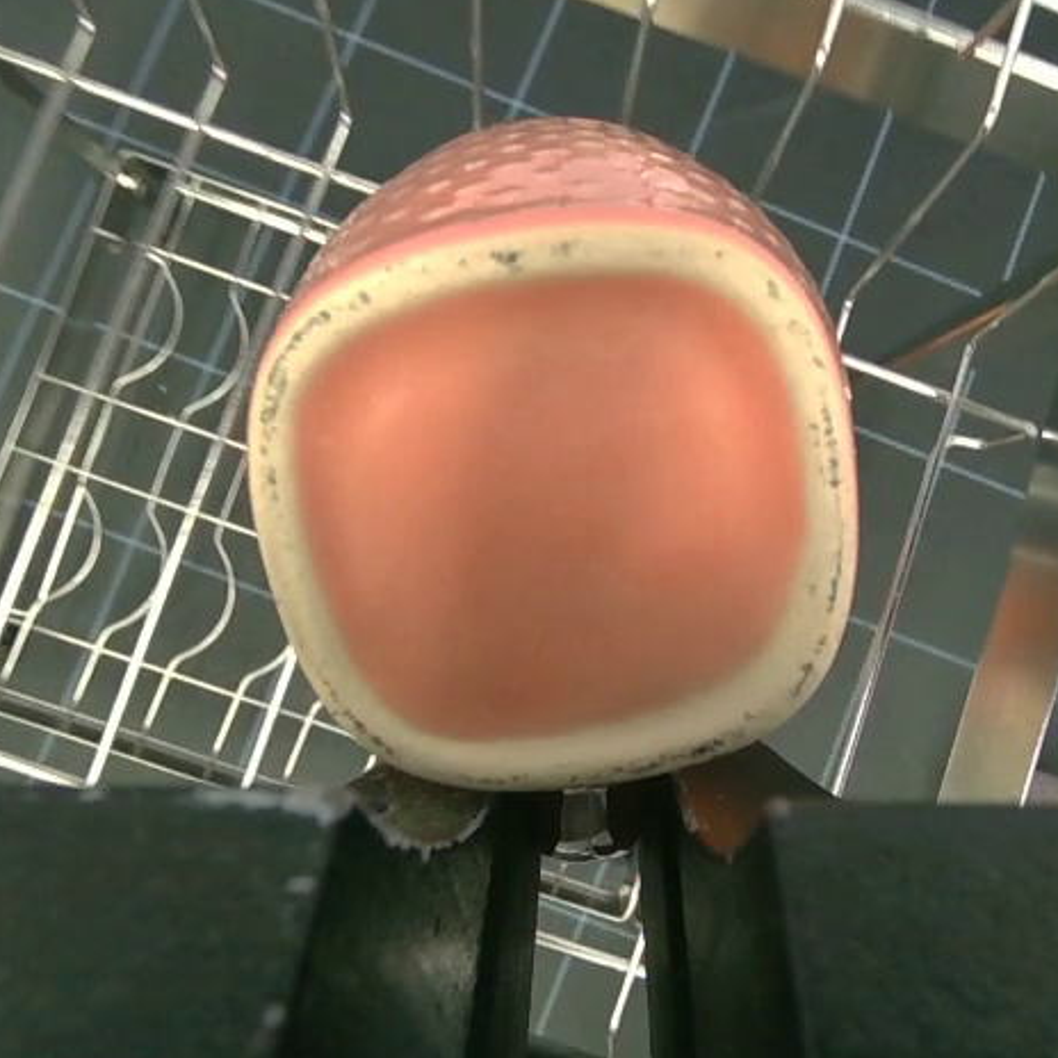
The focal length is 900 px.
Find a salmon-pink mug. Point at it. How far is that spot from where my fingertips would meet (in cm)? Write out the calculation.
Where the fingertips would meet: pixel (590, 624), depth ≈ 14.9 cm
Salmon-pink mug: pixel (555, 473), depth ≈ 7.1 cm
Ahead = object depth − fingertip depth = 7.1 − 14.9 = -7.8 cm
Right of the fingertips ≈ -0.1 cm
Down from the fingertips ≈ -2.1 cm
Straight-line distance = √(ahead² + right² + down²) = √((-7.8)² + (-0.1)² + (-2.1)²) = 8.1 cm
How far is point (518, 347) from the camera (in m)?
0.07
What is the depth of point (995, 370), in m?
0.55
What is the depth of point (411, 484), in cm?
7.1
